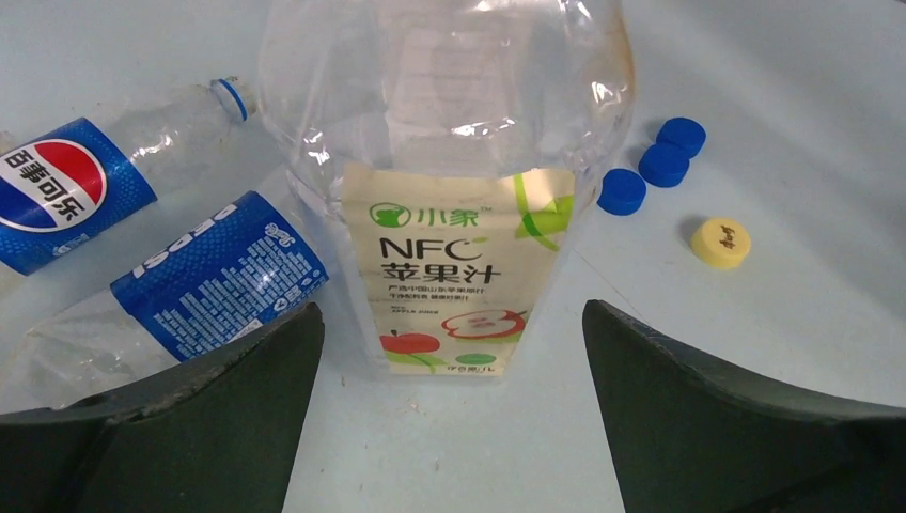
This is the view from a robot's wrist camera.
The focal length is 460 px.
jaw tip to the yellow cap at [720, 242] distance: 7.8 inches
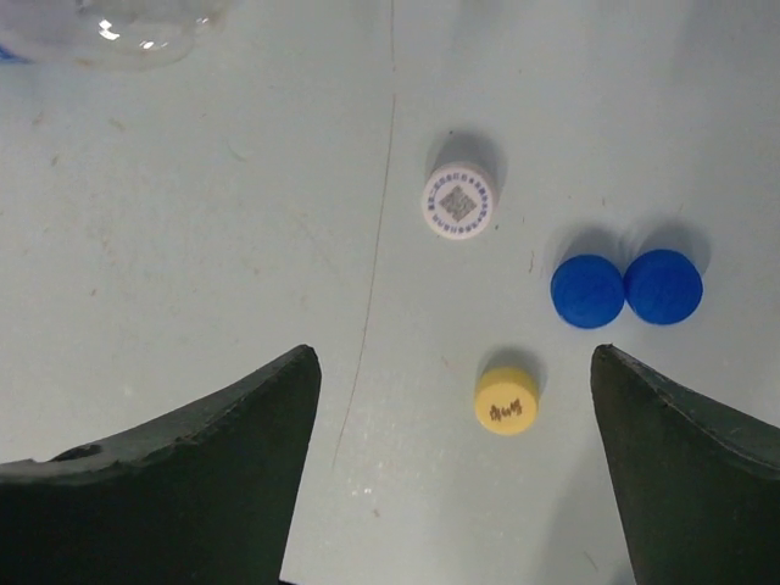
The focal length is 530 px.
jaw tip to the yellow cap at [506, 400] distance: 3.8 inches
